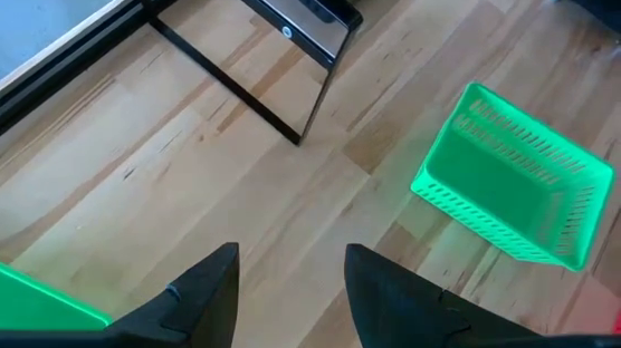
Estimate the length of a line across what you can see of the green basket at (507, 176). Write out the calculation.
Real span ≈ 11.4 cm
Opposite edges: (486, 239), (553, 132)
Span in pixels = √((553 − 486)² + (239 − 132)²) = 126 px
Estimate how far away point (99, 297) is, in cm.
29.6
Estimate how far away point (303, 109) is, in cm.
36.5
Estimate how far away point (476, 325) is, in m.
0.061
